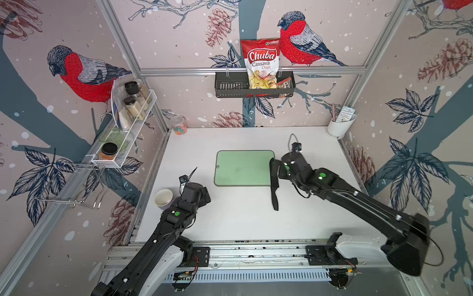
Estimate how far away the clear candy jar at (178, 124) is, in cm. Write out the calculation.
Endpoints: (176, 114), (180, 135)
Physical size: about 13.5 cm
Size in pixels = sqrt((180 - 176)^2 + (135 - 114)^2) = 21 px
Focal length: about 180 px
Depth = focal length * physical size / size in pixels = 180 * 13.5 / 21 = 115.7 cm
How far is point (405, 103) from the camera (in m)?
0.741
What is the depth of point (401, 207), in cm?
77.5
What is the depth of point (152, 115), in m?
1.124
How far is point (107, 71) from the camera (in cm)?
76.8
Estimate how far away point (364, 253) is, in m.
0.534
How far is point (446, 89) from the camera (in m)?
0.597
